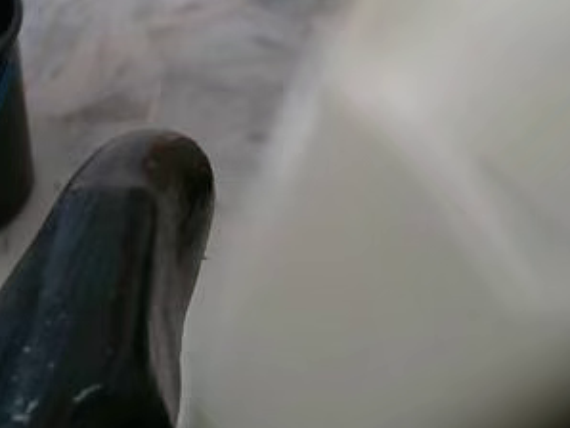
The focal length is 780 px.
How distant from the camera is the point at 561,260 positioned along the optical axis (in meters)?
0.09

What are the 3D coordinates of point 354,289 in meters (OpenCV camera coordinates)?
(0.008, 0.009, 0.096)

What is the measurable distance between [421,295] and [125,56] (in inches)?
46.58

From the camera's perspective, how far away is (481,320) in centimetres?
8.9

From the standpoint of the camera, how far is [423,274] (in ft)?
0.30

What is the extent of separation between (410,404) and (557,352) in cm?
1.8

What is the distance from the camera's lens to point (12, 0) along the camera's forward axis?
841mm

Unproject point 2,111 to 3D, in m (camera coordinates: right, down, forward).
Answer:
(-0.313, -0.114, 0.834)

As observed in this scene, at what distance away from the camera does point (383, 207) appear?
0.10m

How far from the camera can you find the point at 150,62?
120.6 cm

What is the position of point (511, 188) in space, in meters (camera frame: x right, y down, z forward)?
(0.025, -0.003, 0.089)

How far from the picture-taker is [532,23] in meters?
0.09

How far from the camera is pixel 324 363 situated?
9.9 centimetres

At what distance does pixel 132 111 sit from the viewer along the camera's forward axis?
1.13m
